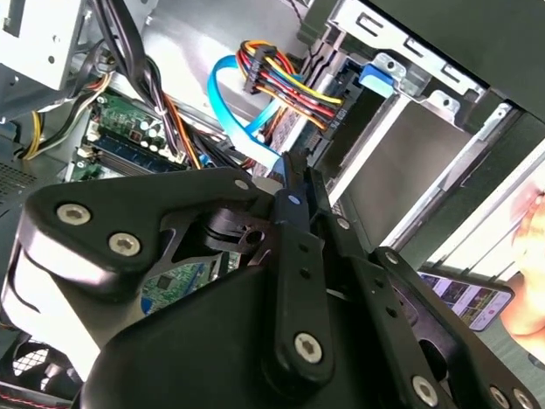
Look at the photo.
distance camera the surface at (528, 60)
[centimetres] 15
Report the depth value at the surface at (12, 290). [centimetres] 8
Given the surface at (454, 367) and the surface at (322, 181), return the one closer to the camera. surface at (454, 367)
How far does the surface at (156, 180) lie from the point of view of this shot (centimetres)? 9
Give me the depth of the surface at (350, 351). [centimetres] 8
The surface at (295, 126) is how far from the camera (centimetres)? 19
